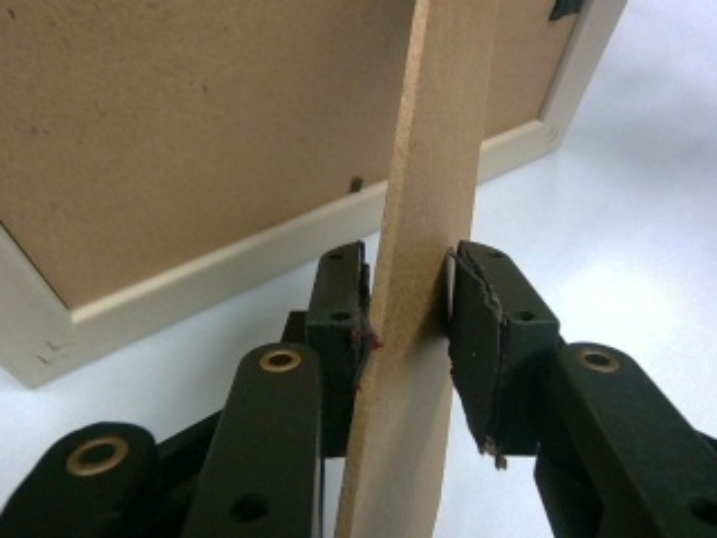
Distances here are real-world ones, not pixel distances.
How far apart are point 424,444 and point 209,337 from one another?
0.103 m

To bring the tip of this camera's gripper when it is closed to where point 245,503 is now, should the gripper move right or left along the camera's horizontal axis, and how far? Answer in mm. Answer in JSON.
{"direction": "left", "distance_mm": 23}

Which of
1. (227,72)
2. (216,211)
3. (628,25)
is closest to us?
(227,72)

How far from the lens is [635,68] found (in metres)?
0.301

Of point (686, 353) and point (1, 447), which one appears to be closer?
point (1, 447)

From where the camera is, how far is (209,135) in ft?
0.463

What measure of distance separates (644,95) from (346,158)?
216mm

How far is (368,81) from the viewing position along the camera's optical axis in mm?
161

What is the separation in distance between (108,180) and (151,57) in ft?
0.117

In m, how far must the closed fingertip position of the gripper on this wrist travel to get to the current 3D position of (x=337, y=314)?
0.037

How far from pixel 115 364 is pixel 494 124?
0.181 m

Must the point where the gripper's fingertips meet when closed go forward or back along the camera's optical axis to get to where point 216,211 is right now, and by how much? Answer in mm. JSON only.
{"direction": "forward", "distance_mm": 48}

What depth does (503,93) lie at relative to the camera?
8.09 inches

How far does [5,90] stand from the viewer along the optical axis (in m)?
0.106

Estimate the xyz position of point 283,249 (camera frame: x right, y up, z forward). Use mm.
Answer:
(-29, 7, 188)

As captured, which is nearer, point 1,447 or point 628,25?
point 1,447

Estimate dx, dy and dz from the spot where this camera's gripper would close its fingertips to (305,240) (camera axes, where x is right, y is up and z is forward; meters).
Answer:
(-0.032, 0.019, 0.079)

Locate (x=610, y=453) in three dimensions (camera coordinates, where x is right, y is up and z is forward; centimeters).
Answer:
(2.9, -2.1, 5.5)

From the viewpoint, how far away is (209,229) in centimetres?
16.5

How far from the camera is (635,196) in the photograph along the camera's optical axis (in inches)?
9.41

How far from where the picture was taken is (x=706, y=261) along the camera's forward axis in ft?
0.723

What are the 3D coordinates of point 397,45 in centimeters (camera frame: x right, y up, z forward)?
(1.3, 7.2, 15.7)

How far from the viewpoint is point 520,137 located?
22.9cm

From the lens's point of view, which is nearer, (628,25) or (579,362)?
(579,362)

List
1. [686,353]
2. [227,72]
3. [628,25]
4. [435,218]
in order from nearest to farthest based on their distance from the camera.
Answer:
1. [435,218]
2. [227,72]
3. [686,353]
4. [628,25]

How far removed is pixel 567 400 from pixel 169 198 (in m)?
0.125

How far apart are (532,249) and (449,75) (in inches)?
5.22
